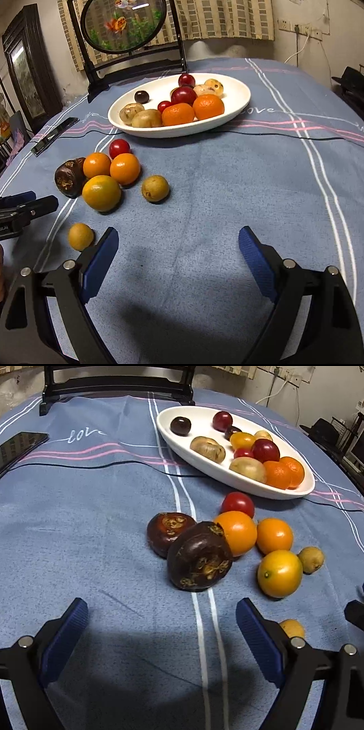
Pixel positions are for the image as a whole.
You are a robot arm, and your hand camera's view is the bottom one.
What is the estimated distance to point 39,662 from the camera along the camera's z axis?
0.06 meters

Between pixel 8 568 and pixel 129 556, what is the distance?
0.327 feet

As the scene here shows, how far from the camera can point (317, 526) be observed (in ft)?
0.77

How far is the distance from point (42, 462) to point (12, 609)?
18.1 cm

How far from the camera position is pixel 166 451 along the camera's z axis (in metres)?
0.26

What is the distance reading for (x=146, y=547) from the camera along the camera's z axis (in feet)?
0.53

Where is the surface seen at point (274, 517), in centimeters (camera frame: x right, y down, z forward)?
(10.8, -3.4, 22.2)

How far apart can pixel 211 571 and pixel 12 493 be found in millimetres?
210

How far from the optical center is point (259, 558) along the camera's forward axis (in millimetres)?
181

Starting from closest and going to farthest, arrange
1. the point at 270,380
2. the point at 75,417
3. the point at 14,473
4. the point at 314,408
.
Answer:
the point at 14,473 → the point at 75,417 → the point at 270,380 → the point at 314,408

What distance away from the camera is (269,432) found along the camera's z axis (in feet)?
1.10

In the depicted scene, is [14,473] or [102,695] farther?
[14,473]

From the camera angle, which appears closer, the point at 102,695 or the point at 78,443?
the point at 102,695

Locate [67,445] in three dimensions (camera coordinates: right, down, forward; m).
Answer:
(-0.151, -0.139, 0.224)

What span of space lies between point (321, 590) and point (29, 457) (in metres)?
0.38

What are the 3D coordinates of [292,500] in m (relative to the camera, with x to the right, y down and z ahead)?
(0.155, -0.064, 0.253)

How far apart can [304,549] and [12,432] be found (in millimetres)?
459

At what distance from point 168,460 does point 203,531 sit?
0.486 feet

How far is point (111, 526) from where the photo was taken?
164mm

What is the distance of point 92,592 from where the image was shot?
12.9 cm

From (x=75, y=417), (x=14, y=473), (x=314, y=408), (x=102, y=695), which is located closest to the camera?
(x=102, y=695)

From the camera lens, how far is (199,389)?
549 millimetres
